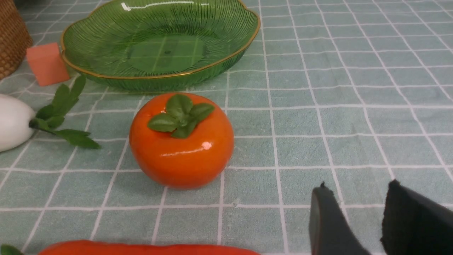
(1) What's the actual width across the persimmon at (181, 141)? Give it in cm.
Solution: 8.5
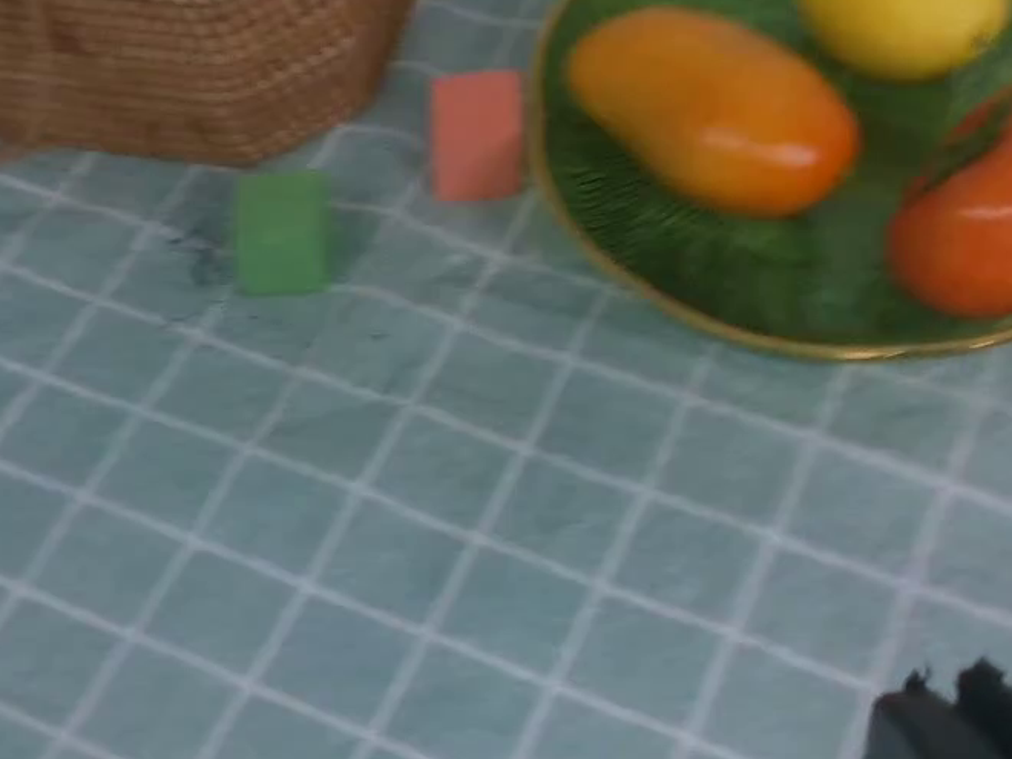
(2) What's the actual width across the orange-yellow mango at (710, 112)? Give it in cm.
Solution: 6.8
